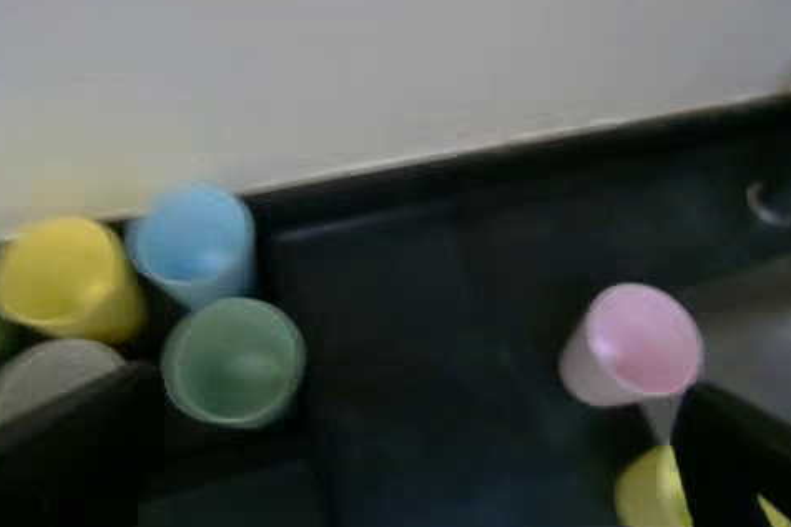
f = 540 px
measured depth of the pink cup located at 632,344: 39 centimeters
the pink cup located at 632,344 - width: 9 centimeters
